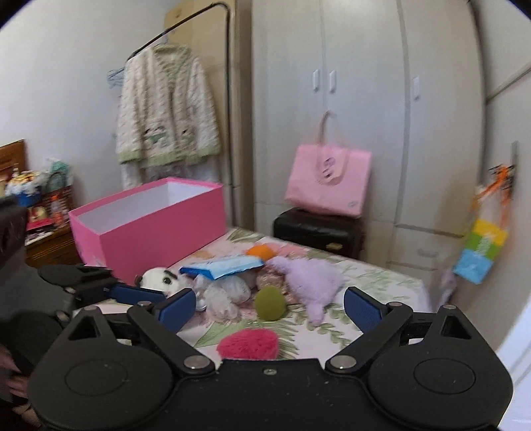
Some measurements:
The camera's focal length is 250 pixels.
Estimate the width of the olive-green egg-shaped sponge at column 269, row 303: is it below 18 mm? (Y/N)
N
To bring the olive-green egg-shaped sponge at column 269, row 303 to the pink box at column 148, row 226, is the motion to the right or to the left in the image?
left
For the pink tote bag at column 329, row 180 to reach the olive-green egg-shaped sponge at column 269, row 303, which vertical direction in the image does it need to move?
down
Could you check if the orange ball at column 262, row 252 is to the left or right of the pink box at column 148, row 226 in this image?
right
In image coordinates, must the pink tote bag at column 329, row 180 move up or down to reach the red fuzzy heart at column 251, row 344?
down
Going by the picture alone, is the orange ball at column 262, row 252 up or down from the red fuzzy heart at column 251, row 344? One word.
up
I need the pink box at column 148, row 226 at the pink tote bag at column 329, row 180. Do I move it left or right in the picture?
right
